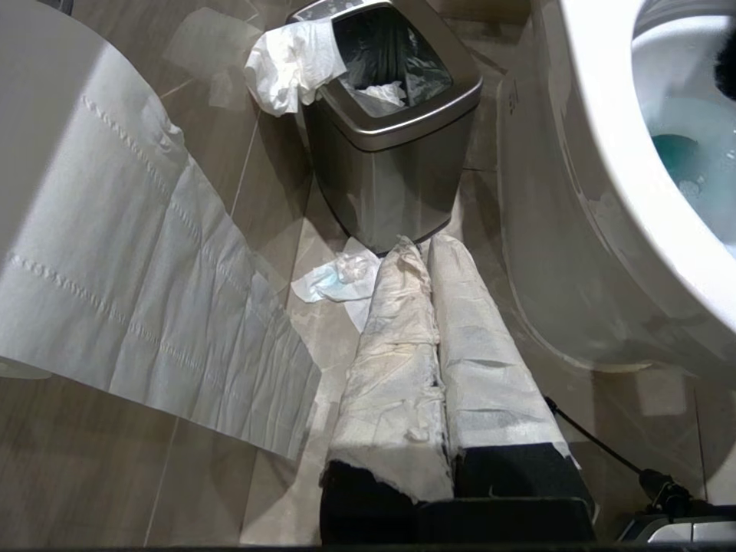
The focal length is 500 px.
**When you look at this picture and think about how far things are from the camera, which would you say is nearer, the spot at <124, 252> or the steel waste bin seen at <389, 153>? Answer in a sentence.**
The spot at <124, 252> is closer.

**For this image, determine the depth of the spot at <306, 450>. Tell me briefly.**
About 70.1 centimeters.

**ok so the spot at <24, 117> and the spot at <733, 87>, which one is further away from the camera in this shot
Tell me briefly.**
Looks like the spot at <733, 87>.

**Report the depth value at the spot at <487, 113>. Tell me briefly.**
Estimated at 92.4 centimeters.

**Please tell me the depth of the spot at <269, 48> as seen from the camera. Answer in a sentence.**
It's roughly 56.2 centimeters from the lens.

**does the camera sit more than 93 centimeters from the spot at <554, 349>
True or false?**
False

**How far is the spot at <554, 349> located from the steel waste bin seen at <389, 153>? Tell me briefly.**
Roughly 39.5 centimeters.

